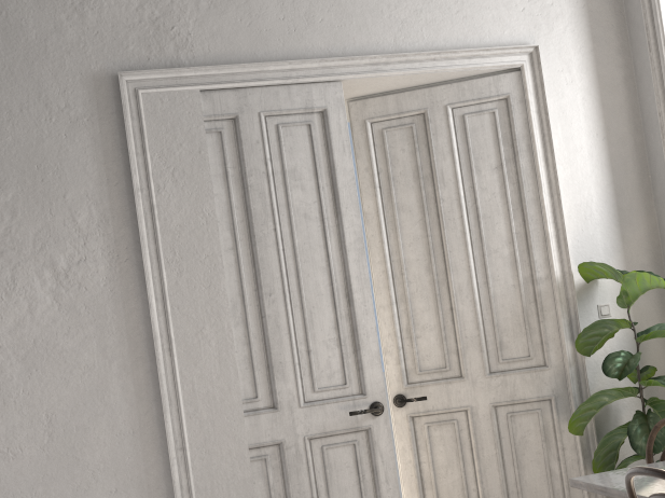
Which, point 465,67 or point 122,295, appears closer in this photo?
point 122,295

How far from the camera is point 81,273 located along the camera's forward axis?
16.3 ft

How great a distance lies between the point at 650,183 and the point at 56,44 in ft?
11.3

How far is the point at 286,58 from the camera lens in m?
5.34

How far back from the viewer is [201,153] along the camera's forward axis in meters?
5.18

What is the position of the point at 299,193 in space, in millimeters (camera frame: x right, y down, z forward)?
(-182, -302, 5293)

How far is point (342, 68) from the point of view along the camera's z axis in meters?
5.39

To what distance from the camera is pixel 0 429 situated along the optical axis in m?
4.80

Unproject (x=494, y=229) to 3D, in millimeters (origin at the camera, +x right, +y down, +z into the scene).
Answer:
(949, -117, 5595)

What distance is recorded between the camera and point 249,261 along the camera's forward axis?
5191mm

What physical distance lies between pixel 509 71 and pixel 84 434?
10.3 ft

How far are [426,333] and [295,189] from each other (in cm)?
117

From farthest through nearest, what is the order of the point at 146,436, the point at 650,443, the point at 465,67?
the point at 465,67, the point at 146,436, the point at 650,443

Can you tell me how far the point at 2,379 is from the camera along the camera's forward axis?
15.9 ft

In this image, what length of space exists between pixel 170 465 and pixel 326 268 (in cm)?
133

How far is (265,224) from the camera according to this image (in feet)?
17.1

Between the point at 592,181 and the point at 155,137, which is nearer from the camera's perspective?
the point at 155,137

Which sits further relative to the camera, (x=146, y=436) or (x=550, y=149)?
(x=550, y=149)

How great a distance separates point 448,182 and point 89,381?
2.32 m

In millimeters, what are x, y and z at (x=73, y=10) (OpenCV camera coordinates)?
(-1345, -1239, 5150)

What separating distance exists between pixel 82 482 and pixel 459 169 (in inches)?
108

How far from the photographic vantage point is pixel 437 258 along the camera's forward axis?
5650 millimetres

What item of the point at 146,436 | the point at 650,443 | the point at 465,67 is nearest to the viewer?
the point at 650,443
